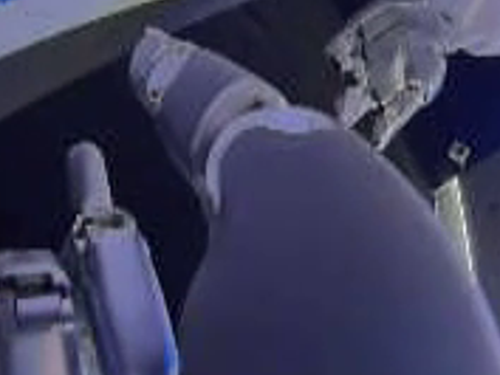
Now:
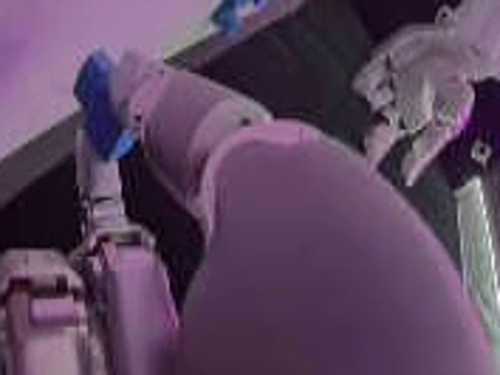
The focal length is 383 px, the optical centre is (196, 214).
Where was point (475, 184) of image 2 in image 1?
[453, 183]
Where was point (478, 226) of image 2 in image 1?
[457, 226]
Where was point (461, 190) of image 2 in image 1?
[439, 189]
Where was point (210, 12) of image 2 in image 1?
out of view
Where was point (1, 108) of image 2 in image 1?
out of view
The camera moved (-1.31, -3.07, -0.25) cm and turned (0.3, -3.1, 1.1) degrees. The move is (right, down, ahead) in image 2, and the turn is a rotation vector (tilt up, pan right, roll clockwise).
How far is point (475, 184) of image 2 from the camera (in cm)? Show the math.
In image 1: (453, 183)
Lens distortion: too large to triangulate
Depth by eye ≈ 244.5 cm
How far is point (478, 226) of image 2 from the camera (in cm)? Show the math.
In image 1: (457, 226)
Lens distortion: too large to triangulate
Depth by eye ≈ 216.5 cm
